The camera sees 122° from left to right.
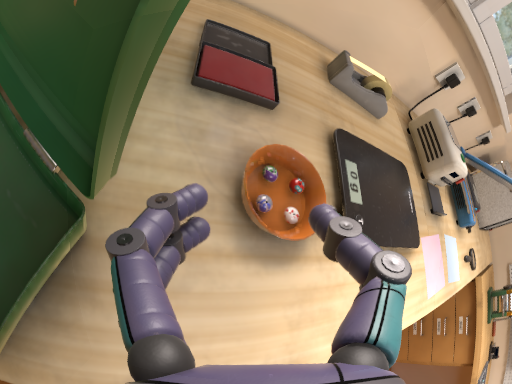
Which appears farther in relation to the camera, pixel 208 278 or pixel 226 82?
pixel 226 82

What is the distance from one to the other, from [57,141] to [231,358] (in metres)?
0.21

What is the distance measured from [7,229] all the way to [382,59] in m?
0.72

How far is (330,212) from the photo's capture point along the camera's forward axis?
86 mm

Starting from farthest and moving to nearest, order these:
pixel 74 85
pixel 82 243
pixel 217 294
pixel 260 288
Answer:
1. pixel 260 288
2. pixel 217 294
3. pixel 82 243
4. pixel 74 85

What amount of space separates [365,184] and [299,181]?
4.89 inches

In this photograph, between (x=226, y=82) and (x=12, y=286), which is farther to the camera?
(x=226, y=82)

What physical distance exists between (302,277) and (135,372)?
8.96 inches

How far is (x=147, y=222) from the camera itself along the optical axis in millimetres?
64

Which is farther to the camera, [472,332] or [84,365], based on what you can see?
[472,332]

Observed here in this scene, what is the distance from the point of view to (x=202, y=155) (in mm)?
226

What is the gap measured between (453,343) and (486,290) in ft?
1.01

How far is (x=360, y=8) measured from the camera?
353 mm

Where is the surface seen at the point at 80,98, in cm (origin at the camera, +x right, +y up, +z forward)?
(-10.2, 5.4, 10.6)

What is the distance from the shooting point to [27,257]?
0.12 metres

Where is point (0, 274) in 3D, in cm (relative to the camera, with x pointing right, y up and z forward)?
(-19.5, -6.3, 10.0)

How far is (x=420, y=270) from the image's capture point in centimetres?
37.0

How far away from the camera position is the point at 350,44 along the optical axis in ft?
1.47

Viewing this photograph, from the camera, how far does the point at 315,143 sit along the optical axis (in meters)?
0.31

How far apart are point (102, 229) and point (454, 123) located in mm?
1063

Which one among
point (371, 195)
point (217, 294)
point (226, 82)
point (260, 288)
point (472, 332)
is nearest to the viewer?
point (217, 294)

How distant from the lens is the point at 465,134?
0.73m

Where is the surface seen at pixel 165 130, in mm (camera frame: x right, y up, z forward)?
(-87, 59, 214)
